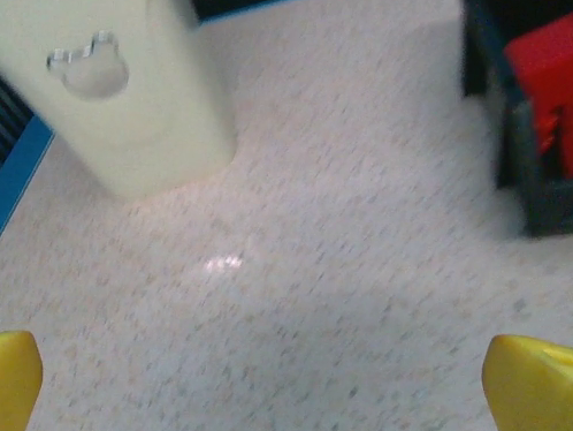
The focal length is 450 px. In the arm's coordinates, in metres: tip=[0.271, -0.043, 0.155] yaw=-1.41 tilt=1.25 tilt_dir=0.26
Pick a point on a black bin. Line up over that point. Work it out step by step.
Black bin: at (529, 212)
Spot straight below the gripper: below the image
Gap right in the image ≈ 0.104 m
Gap up in the image ≈ 0.104 m
Image right, in the arm's axes = (cos(yaw), sin(yaw)) = (cos(-1.41), sin(-1.41)) = (0.160, -0.987)
Image up, in the arm's axes = (-sin(yaw), cos(yaw)) = (0.987, 0.160)
Move = gap right · image right + gap up · image up = 0.104 · (0.160, -0.987) + 0.104 · (0.987, 0.160) = (0.119, -0.086) m
Goal = tip + move = (0.271, -0.043) + (0.119, -0.086) = (0.390, -0.129) m
Length of the move = √(0.119² + (-0.086)²) = 0.147 m
Lined up before the move (within 0.02 m)? 0.147 ≥ 0.02, so no
